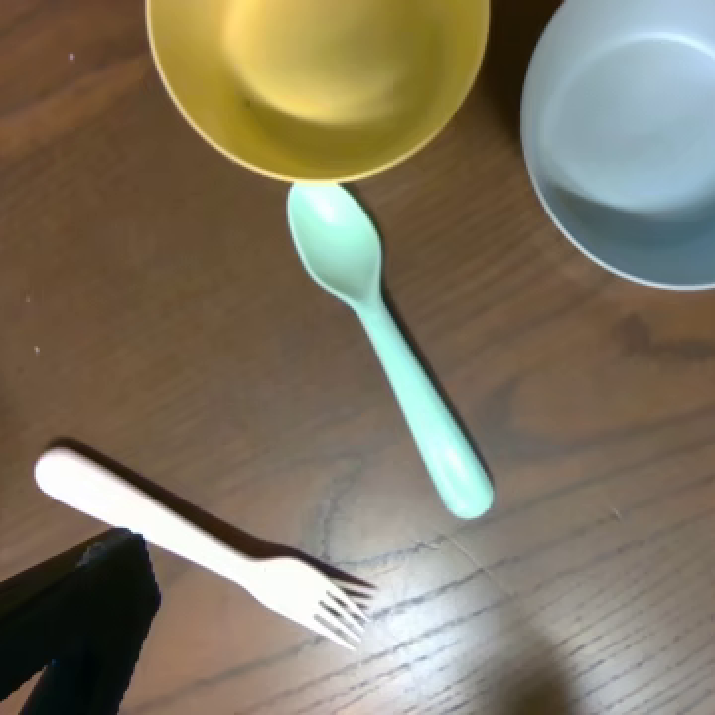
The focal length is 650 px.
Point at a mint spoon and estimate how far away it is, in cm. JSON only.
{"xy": [330, 227], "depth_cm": 26.6}
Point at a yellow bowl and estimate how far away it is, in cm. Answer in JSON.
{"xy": [318, 86], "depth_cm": 26.7}
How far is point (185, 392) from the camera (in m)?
0.281
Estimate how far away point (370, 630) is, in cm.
29.3
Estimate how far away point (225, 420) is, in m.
0.282
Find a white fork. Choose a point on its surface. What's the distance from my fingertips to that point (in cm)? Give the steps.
Where the fingertips would meet: pixel (449, 591), depth ≈ 9.5 cm
White fork: pixel (286, 584), depth ≈ 28.7 cm
Ahead = object depth - fingertip depth = 28.7 - 9.5 = 19.2 cm
Right of the fingertips ≈ -7.3 cm
Down from the fingertips ≈ 6.8 cm
Total distance = √(ahead² + right² + down²) = √(19.2² + (-7.3)² + 6.8²) = 21.6 cm
